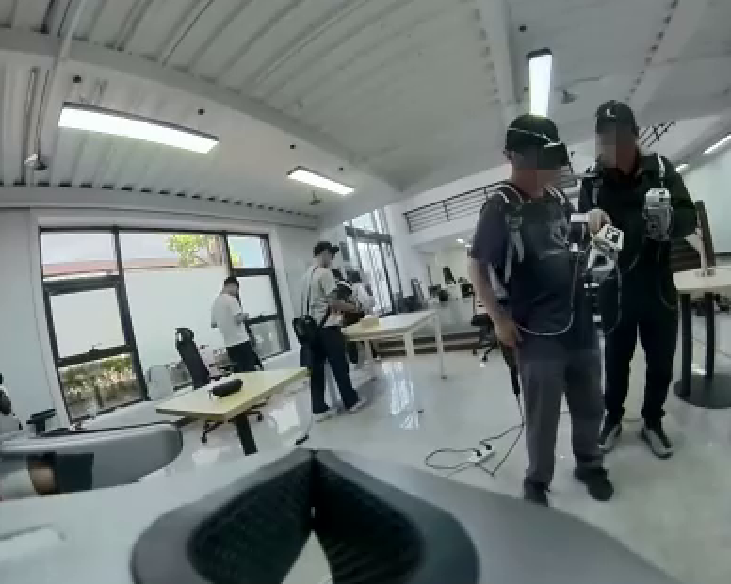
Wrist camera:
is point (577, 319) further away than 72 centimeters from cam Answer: Yes.
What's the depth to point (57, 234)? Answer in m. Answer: About 1.990 meters.
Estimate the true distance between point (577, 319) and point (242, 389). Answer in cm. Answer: About 147.5 centimeters.
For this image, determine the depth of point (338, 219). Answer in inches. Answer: About 206.0 inches.
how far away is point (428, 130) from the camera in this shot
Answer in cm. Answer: About 328.6 centimeters.
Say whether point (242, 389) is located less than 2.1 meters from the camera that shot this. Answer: Yes.
